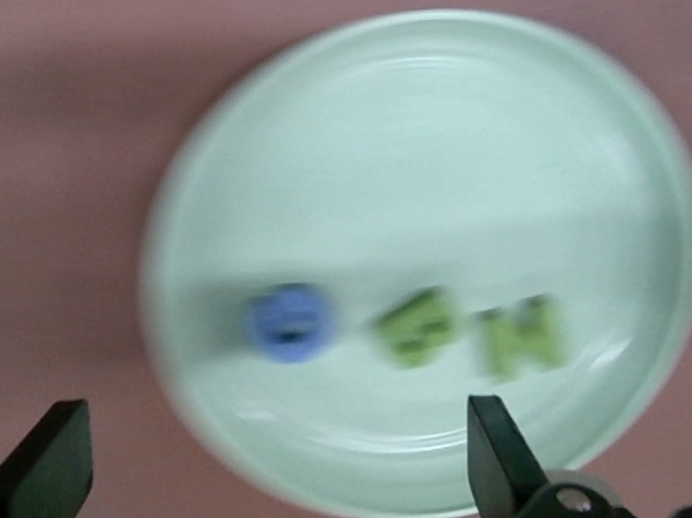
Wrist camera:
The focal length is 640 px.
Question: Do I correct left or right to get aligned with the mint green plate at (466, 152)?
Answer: For the mint green plate at (466, 152), it's right.

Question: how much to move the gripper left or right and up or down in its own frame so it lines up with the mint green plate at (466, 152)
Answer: Shift 66 mm right and 59 mm up.

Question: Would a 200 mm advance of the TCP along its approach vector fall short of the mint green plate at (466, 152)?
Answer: nope

